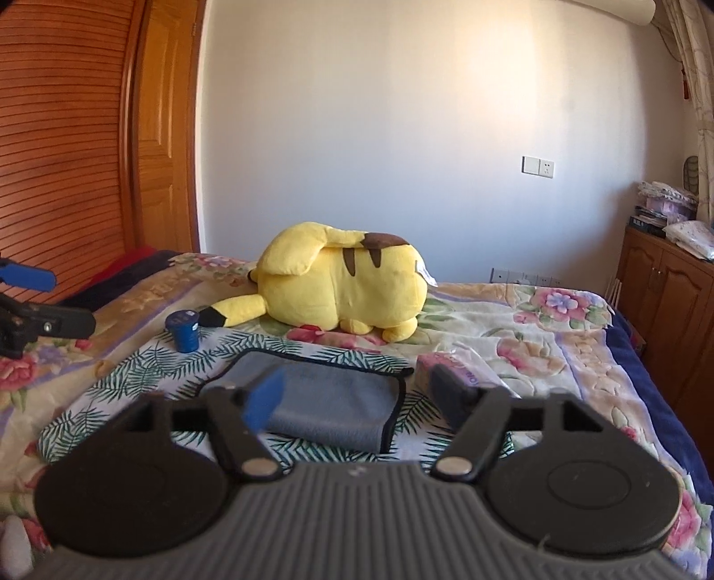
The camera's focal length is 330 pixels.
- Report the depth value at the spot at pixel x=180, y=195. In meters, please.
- approximately 1.662 m
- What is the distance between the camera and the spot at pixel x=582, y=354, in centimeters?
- approximately 62.7 cm
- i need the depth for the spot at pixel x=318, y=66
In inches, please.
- approximately 55.1 in
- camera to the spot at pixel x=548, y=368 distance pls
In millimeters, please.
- approximately 590 mm
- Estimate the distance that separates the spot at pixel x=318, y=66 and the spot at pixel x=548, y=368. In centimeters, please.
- approximately 165.5 cm
